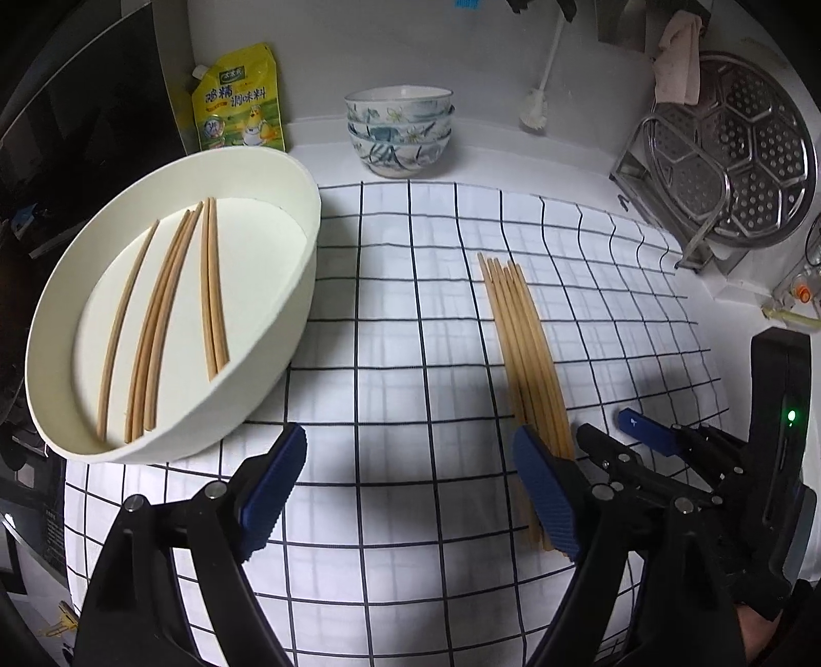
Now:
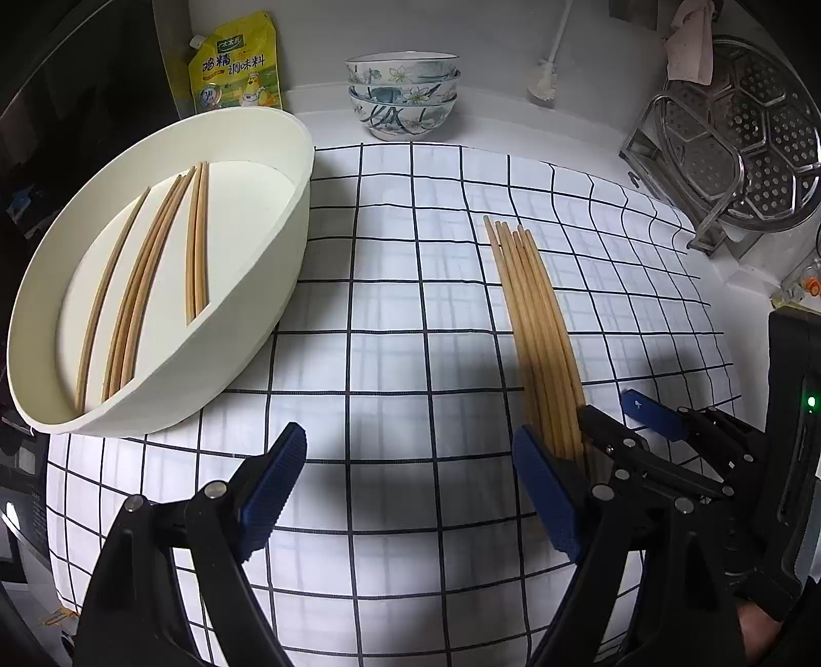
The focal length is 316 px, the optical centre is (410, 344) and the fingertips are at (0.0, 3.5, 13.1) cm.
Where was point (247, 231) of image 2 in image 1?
[258, 271]
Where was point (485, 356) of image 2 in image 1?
[479, 388]
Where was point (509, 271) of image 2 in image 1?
[500, 305]
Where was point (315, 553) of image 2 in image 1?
[330, 565]
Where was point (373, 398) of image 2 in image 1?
[379, 428]
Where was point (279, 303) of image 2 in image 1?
[293, 344]
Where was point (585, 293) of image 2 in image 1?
[572, 323]
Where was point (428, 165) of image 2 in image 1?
[425, 204]
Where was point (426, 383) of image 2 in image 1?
[426, 414]
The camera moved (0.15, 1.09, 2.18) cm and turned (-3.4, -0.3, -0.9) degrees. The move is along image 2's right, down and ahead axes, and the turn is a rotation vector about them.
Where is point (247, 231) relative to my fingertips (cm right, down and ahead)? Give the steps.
Match in image 1: (258, 271)
Lens distortion: too large to triangulate
Depth ≈ 19.5 cm
Right of the camera ≈ -11.7 cm
Down from the camera ≈ -8.1 cm
From the fingertips = (right, down, depth) - fingertips = (-11.7, -8.1, 19.5) - (0.0, 3.5, 13.1) = (-11.7, -11.6, 6.4) cm
Between the fingers? no
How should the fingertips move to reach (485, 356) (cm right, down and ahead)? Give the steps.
Match in image 1: (479, 388)
Lens distortion: small
Corrected for the turn = (479, 388) rotated by (3.4, 0.3, 0.9) degrees = (480, 370)
Shift in y = 370 - 356 = 14 px
Pixels from centre = 370 - 344 = 26 px
Depth = (focal length · move down - pixels from centre · move ahead) / shift = (316 · 1.09 - 26 · 2.18) / 14 = (344.44 - 56.68) / 14 = 287.76 / 14 = 20.6 cm
Right of the camera = (x - centre x) · depth / focal length = (485 - 410) · 20.6 / 316 = 4.9 cm
Down from the camera = (y - centre y) · depth / focal length = (356 - 344) · 20.6 / 316 = 0.8 cm
From the fingertips = (right, down, depth) - fingertips = (4.9, 0.8, 20.6) - (0.0, 3.5, 13.1) = (4.9, -2.7, 7.5) cm
Between the fingers? no
